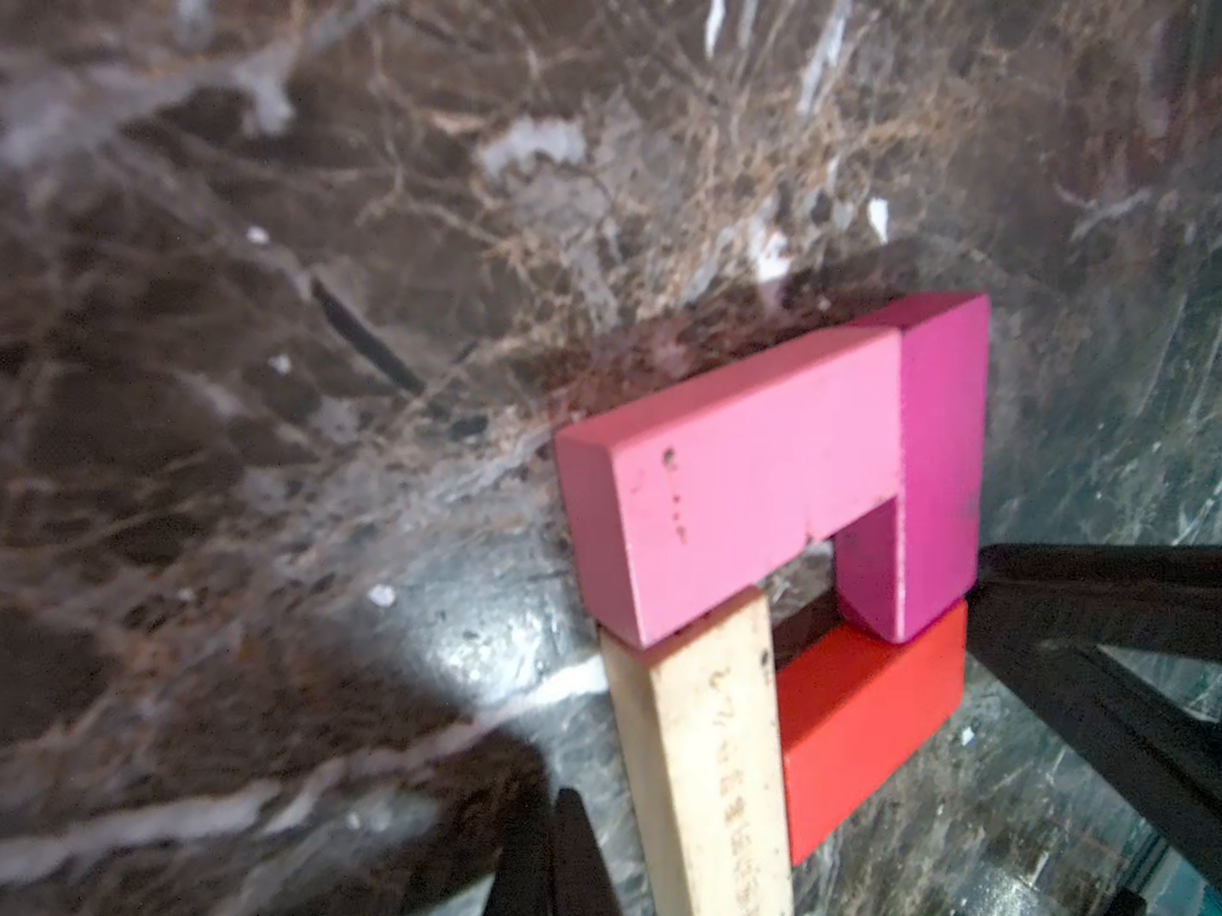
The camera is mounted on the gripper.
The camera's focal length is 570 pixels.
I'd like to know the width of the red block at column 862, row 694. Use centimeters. Approx. 3.3cm
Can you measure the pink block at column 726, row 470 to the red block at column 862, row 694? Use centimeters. Approx. 6.3cm
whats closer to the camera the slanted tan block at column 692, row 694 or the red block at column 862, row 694 The slanted tan block
